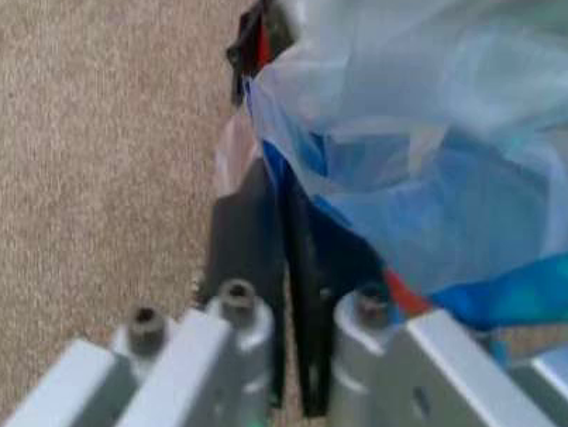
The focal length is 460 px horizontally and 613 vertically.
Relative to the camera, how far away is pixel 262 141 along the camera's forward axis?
0.140 m

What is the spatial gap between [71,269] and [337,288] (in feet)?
0.884

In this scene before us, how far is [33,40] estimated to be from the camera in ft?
1.178

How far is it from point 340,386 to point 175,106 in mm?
303

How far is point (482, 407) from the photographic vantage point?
0.068 m

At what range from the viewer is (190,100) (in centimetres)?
36.8

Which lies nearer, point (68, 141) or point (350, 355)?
point (350, 355)

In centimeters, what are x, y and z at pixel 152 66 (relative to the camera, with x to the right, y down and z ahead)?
(-10.9, -9.2, 37.1)

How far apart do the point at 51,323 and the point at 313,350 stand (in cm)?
26.1

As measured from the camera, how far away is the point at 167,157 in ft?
1.149

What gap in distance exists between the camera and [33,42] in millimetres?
358

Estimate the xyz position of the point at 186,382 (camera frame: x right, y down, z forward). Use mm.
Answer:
(-15, 19, 70)

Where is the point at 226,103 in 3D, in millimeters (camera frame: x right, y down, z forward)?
(-48, -68, 373)

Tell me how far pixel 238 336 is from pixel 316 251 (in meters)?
0.026

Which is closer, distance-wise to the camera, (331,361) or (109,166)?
(331,361)

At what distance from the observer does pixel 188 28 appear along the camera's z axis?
1.276ft

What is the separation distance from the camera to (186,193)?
345 millimetres

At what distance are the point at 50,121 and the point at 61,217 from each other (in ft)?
0.205

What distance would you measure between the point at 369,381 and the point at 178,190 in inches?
10.84

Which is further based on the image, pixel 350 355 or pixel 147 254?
pixel 147 254

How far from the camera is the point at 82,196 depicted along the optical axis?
328 millimetres
